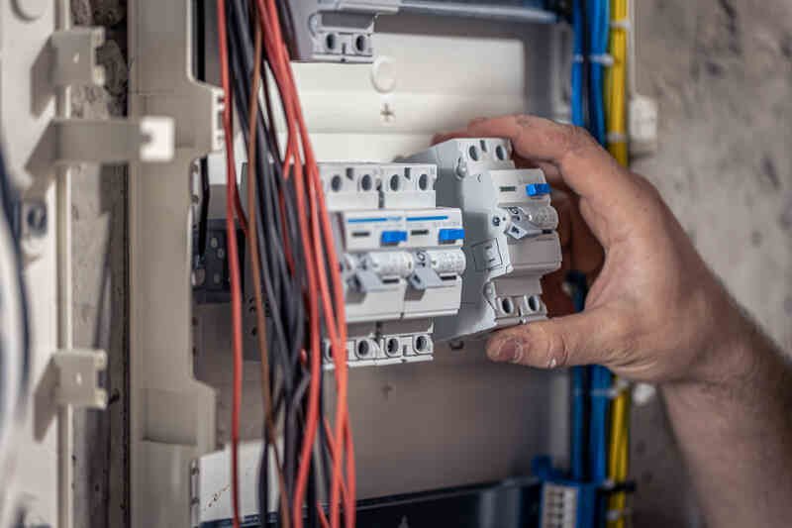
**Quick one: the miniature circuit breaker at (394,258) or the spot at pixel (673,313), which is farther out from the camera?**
The spot at pixel (673,313).

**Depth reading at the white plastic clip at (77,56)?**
59 centimeters.

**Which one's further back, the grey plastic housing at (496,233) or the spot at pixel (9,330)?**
The grey plastic housing at (496,233).

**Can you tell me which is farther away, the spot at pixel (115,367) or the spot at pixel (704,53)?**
The spot at pixel (704,53).

